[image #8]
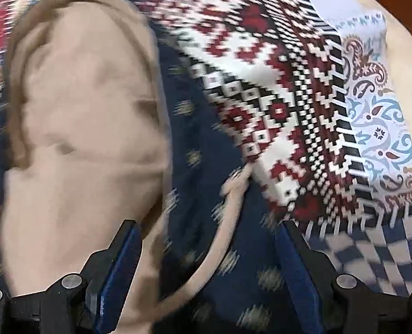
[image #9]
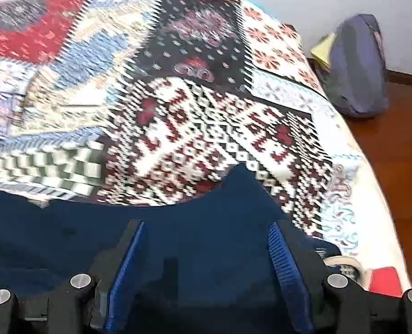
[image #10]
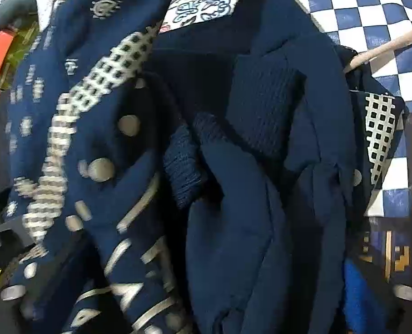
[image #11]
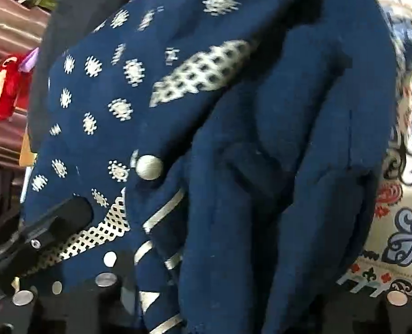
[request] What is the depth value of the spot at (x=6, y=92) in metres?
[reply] 0.876 metres
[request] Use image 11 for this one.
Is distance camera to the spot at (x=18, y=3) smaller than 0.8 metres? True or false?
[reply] False
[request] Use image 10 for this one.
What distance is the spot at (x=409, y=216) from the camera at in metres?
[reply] 0.101 metres
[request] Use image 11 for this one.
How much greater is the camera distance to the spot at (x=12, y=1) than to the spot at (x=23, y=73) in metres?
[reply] 0.268 metres
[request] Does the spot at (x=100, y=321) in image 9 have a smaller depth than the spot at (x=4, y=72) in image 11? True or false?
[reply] True
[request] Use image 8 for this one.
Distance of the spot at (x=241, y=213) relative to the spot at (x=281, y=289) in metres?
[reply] 0.038 metres
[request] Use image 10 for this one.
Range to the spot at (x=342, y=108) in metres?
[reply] 0.101 metres
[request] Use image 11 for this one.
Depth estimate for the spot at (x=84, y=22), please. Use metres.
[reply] 0.265 metres
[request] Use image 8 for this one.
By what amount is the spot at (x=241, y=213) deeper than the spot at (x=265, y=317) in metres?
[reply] 0.025 metres
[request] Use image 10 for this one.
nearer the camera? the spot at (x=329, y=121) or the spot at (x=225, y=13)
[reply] The spot at (x=329, y=121)
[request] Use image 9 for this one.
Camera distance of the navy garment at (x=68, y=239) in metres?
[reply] 0.172 metres
